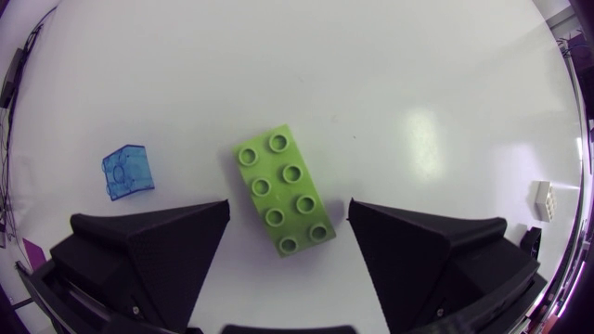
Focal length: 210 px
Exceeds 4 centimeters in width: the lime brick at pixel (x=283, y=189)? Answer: Nope
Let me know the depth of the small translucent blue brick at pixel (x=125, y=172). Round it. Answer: Roughly 10 centimeters
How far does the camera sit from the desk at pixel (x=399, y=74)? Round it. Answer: Roughly 12 centimeters
